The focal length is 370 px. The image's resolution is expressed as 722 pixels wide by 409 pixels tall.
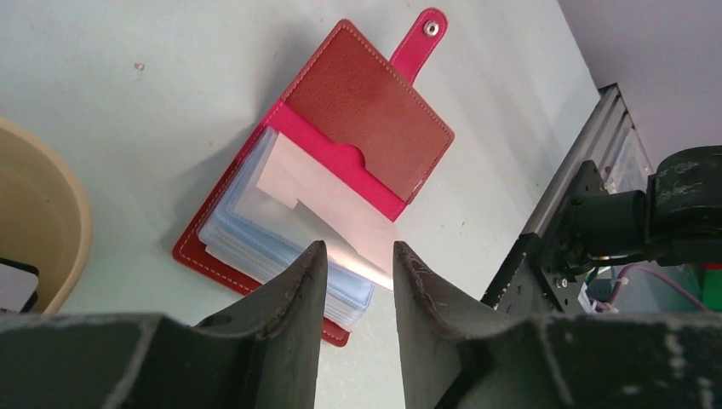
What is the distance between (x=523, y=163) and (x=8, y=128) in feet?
1.214

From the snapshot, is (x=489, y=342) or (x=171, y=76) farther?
(x=171, y=76)

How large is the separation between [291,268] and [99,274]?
96 mm

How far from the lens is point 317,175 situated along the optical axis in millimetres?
196

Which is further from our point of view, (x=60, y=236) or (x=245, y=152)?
(x=245, y=152)

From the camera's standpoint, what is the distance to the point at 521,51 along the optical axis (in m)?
0.404

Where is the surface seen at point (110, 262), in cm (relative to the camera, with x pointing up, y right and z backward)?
(-2.4, -10.6, -15.3)

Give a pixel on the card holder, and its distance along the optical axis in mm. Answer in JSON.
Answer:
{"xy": [368, 118], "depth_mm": 222}

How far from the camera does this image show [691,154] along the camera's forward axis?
307mm

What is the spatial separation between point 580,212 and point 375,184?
0.834 feet

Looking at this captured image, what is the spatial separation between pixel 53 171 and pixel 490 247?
288 millimetres

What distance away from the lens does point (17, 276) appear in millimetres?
117

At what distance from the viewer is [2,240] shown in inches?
5.18

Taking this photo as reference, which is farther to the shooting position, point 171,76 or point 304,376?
point 171,76

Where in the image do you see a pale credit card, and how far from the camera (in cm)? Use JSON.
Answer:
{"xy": [333, 213], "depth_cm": 18.0}

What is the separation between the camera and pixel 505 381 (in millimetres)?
41

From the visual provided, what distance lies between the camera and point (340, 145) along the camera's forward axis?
218 mm

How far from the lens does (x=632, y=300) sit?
456mm

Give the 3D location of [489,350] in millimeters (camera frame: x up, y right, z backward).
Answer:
(-18, 15, -44)
